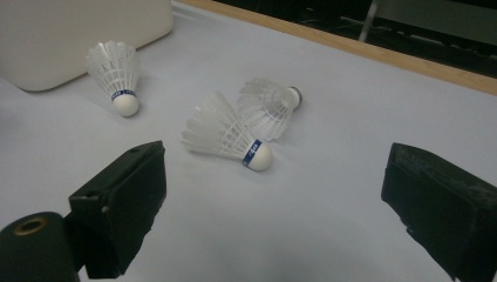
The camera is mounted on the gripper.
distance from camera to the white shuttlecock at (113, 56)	28 cm
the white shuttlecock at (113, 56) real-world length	7 cm
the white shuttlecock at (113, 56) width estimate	5 cm
